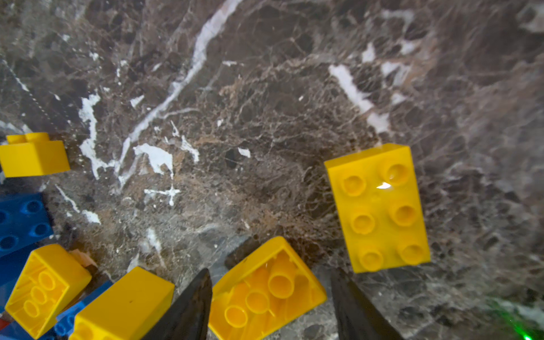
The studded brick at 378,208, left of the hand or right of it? right
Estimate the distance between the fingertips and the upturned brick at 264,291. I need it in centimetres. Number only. 0.9
